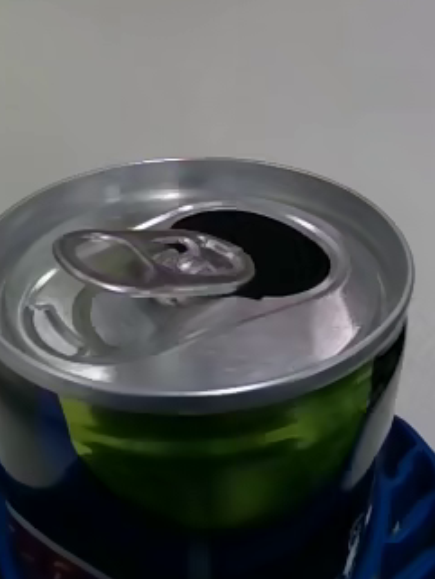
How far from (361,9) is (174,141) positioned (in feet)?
0.582

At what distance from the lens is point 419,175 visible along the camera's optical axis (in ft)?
1.110

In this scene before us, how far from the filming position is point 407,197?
0.328 metres

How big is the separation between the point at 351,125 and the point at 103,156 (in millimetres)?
128

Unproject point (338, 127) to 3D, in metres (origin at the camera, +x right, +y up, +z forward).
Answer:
(0.060, 0.081, 0.345)

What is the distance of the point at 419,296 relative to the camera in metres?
0.297

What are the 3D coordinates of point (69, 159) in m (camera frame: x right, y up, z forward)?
(-0.062, 0.055, 0.293)

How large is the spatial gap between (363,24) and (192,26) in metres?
0.109

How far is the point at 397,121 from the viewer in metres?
0.358

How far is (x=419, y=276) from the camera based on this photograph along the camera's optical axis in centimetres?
30.3

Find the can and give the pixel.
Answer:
(195, 401)

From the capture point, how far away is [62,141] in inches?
11.71

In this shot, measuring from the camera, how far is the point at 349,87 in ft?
1.198

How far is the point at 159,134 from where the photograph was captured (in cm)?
31.3
